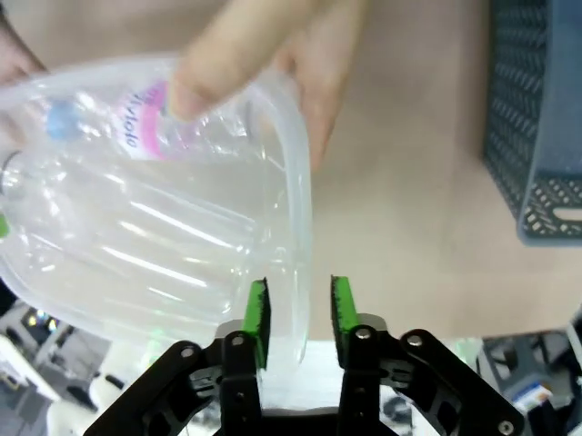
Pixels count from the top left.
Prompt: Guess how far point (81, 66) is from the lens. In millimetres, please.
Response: Roughly 311 millimetres.

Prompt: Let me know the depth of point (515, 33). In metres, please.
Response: It's 0.192 metres away.

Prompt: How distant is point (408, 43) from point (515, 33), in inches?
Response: Straight line: 4.0 inches.

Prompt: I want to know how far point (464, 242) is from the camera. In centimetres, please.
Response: Somewhere near 37.2 centimetres.

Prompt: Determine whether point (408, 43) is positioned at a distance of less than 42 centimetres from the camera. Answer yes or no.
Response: yes

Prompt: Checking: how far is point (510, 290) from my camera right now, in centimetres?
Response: It's roughly 40.1 centimetres from the lens.

